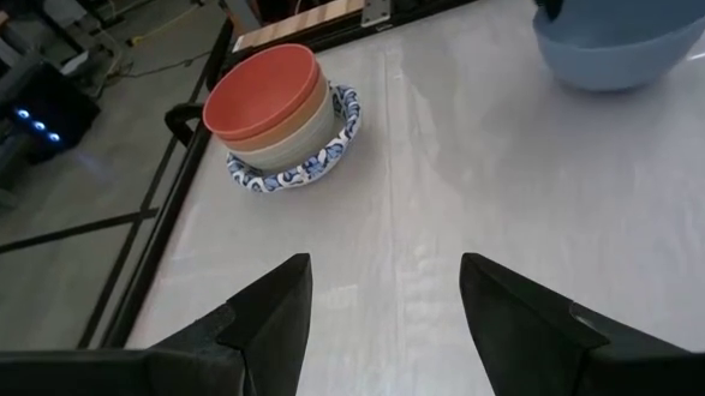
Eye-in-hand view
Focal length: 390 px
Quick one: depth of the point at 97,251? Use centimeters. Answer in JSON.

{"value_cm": 217.1}

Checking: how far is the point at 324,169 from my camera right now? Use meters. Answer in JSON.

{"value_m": 0.498}

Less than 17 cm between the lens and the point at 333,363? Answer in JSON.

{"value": false}

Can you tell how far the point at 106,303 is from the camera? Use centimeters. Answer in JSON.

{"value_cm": 184.4}

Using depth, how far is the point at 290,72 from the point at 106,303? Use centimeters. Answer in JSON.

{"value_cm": 184.9}

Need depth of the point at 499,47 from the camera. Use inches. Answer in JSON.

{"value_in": 23.7}

